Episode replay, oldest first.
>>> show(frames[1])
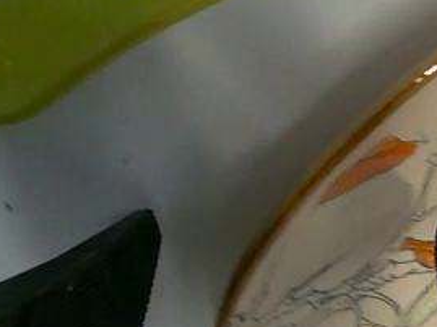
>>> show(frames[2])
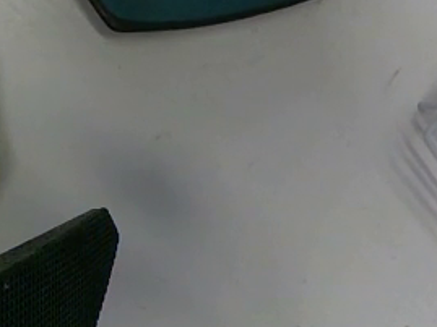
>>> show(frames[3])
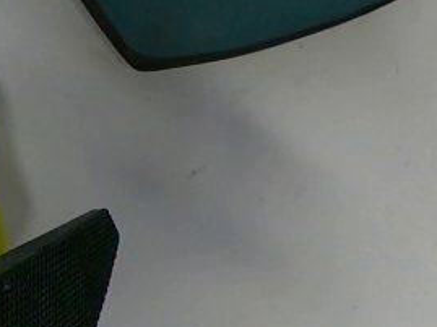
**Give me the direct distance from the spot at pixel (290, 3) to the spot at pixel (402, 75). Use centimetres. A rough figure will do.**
About 8 centimetres apart.

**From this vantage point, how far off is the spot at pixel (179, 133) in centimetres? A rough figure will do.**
Somewhere near 26 centimetres.

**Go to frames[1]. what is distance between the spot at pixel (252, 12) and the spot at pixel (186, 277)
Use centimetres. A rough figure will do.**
roughly 7 centimetres

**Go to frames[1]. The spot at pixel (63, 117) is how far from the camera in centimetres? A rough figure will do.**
About 14 centimetres.

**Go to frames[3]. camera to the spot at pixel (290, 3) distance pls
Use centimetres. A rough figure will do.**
About 24 centimetres from the camera.

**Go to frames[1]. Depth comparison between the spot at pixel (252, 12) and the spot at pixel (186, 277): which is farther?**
The spot at pixel (186, 277) is the farther one.

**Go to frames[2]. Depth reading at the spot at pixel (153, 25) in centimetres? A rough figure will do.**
About 27 centimetres.

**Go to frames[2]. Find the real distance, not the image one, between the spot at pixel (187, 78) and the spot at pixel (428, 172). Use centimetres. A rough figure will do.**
Approximately 16 centimetres.

